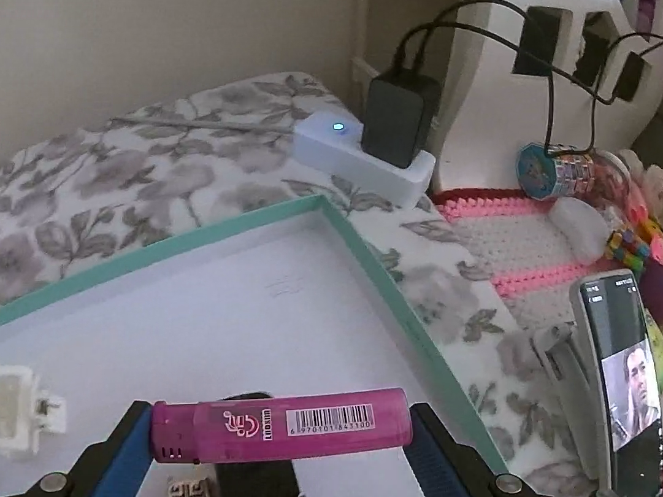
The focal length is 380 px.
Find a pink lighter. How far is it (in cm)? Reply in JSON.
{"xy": [283, 433], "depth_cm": 10.5}
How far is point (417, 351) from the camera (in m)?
0.190
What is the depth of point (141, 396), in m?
0.194
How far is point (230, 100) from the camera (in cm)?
37.1
